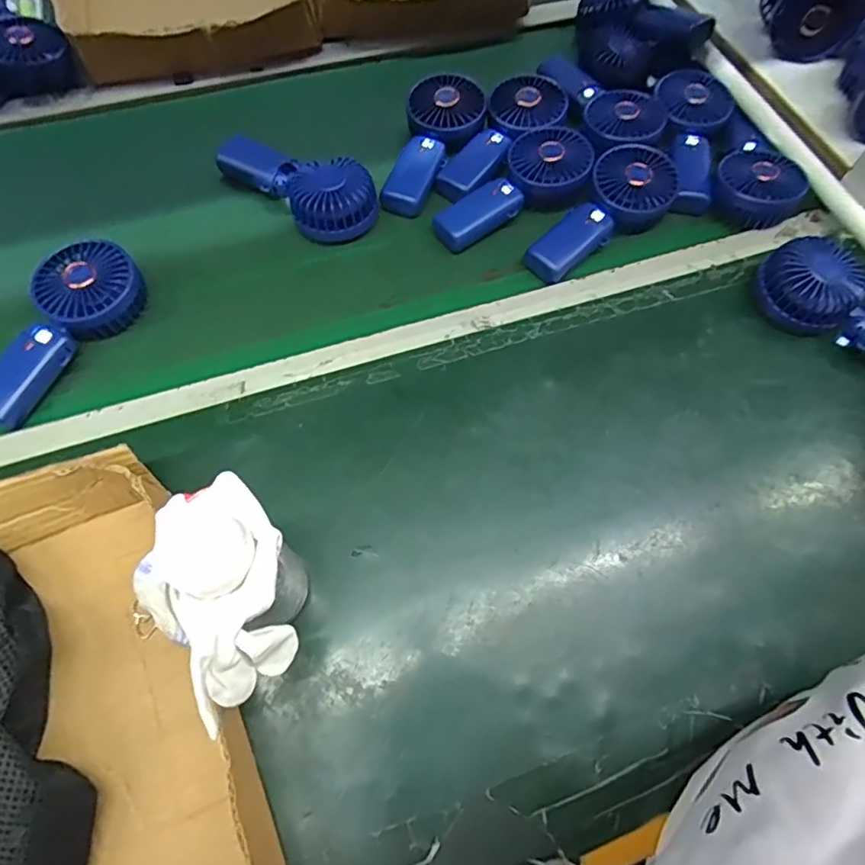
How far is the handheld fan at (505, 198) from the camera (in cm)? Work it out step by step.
Edge pixels: (432, 224), (591, 146)
Real size: about 18.7 cm
Size in pixels = sqrt((591 - 432)^2 + (224 - 146)^2) = 177 px
Focal length: about 570 px
Depth = focal length * real size / size in pixels = 570 * 18.7 / 177 = 60.2 cm
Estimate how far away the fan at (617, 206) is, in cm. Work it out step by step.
Edge pixels: (659, 149), (554, 283)
Real size: about 17.7 cm
Size in pixels = sqrt((659 - 554)^2 + (283 - 149)^2) = 170 px
Depth = focal length * real size / size in pixels = 570 * 17.7 / 170 = 59.3 cm
